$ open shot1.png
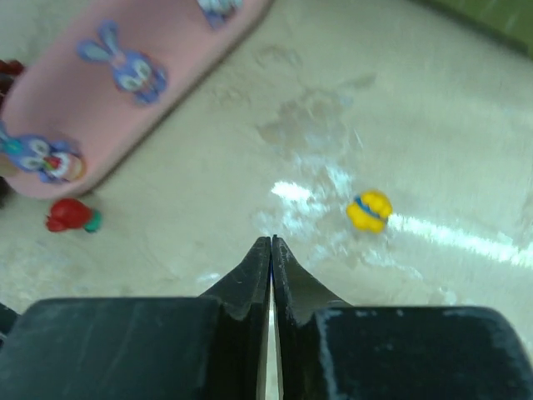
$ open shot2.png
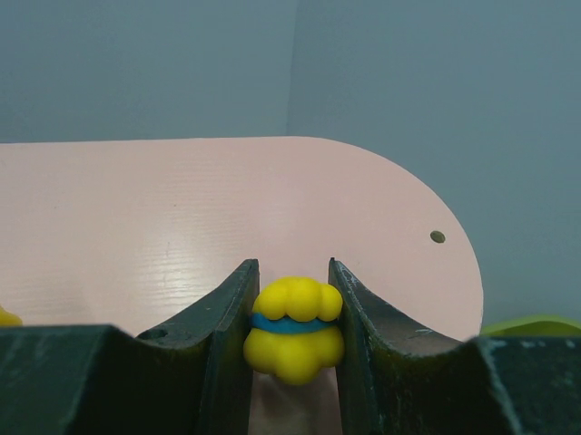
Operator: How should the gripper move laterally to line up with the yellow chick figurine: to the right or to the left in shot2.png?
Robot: left
